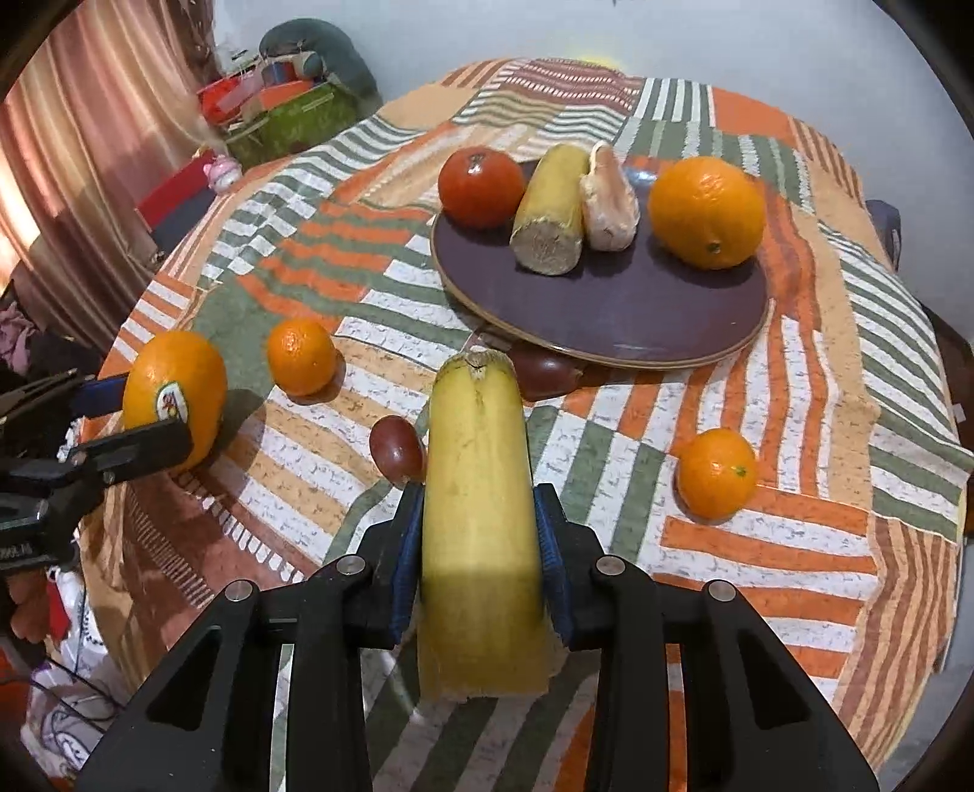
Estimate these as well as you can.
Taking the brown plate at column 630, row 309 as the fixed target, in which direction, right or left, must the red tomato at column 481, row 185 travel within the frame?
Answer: Right.
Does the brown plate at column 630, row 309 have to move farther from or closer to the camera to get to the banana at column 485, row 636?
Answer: Closer.
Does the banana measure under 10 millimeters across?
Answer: No.
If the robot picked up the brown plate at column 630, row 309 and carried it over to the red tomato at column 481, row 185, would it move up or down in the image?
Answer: Up.
